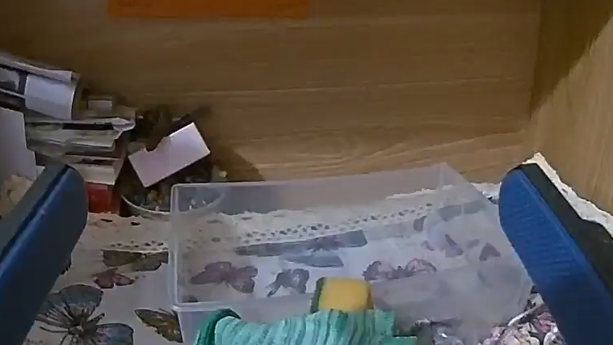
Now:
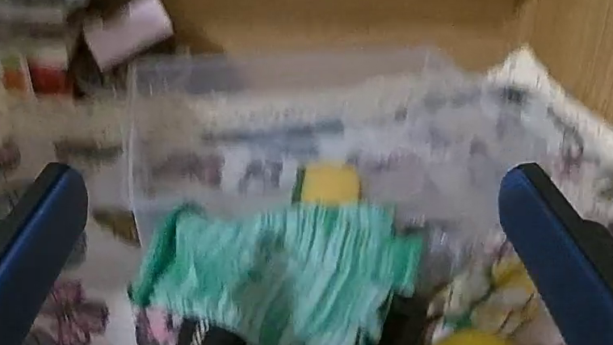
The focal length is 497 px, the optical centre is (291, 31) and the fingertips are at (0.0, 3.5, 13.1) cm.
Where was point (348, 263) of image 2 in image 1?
out of view
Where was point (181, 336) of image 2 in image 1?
out of view
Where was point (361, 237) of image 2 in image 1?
[365, 337]
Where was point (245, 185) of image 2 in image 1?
[275, 291]
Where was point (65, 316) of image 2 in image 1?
out of view
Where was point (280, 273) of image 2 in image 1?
out of view
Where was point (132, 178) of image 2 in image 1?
[176, 287]
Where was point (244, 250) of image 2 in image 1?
out of view
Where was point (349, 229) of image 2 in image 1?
[356, 331]
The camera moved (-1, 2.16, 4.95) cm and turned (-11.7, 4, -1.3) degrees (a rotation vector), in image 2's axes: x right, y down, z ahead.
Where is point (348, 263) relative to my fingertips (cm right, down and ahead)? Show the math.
In image 1: out of view, so can't triangulate
Estimated depth ≈ 17.5 cm
Right of the camera ≈ 2.2 cm
Down from the camera ≈ 8.9 cm
Offset = (right, down, depth) - fingertips = (2.2, 8.9, 17.5) - (0.0, 3.5, 13.1) = (2.2, 5.4, 4.4) cm
Between the fingers? no
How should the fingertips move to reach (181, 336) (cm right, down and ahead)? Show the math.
In image 1: out of view, so can't triangulate
Estimated depth ≈ 18.8 cm
Right of the camera ≈ -5.0 cm
Down from the camera ≈ 13.6 cm
Offset = (right, down, depth) - fingertips = (-5.0, 13.6, 18.8) - (0.0, 3.5, 13.1) = (-5.0, 10.1, 5.7) cm
Between the fingers? no
